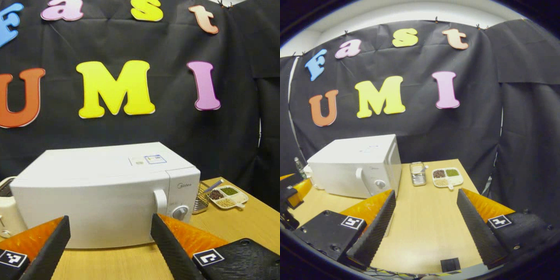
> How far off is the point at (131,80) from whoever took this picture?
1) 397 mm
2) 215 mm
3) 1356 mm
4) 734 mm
4
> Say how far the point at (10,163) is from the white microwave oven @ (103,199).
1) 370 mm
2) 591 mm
2
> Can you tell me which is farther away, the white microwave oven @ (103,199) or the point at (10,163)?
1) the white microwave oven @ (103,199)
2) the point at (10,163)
2
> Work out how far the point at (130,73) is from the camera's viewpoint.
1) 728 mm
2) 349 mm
1
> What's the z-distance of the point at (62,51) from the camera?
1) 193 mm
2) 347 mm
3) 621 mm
3
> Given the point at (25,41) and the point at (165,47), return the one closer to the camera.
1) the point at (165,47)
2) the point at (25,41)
2
